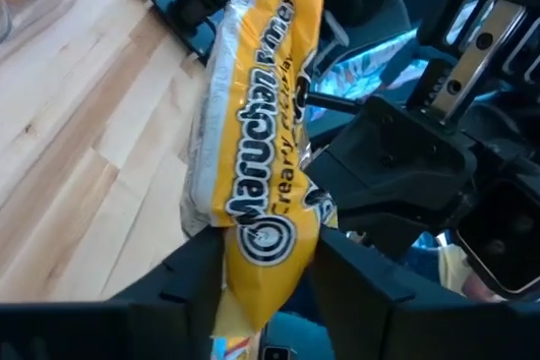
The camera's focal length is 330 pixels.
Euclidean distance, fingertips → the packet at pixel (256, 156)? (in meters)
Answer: 0.029 m
